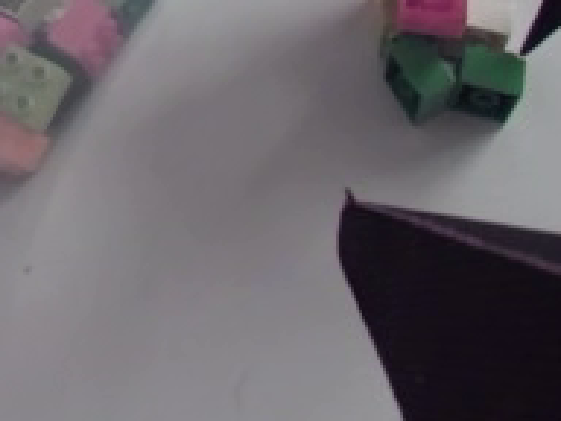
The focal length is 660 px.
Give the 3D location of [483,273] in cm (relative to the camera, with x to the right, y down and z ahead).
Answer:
(2.4, 0.8, 7.6)

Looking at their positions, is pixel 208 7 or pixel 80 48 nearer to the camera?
pixel 80 48

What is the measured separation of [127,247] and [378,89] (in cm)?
14.5

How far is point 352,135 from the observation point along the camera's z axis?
1.054 ft

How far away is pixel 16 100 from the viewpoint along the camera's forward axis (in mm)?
270

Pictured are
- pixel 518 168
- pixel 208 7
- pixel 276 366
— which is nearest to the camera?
pixel 276 366

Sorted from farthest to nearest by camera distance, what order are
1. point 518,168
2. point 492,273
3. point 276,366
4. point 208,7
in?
point 208,7 > point 518,168 > point 276,366 > point 492,273

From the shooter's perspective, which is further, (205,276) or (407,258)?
(205,276)

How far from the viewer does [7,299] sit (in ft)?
0.997

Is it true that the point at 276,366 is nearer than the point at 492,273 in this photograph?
No

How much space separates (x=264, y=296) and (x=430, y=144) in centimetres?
10.7

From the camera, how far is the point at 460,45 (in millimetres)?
304

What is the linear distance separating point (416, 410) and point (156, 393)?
0.218 meters

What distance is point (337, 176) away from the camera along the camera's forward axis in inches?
12.44

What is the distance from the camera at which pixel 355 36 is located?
0.337 m

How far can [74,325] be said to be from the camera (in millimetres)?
300

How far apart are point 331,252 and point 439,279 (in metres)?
0.220

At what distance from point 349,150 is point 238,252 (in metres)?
0.072

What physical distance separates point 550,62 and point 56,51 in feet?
0.824

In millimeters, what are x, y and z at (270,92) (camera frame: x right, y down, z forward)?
(-5, -59, 330)

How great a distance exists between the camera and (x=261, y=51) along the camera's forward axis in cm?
33.7

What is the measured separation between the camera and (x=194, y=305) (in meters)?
0.301

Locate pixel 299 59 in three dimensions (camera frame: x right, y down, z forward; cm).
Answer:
(1.0, -7.6, 33.4)
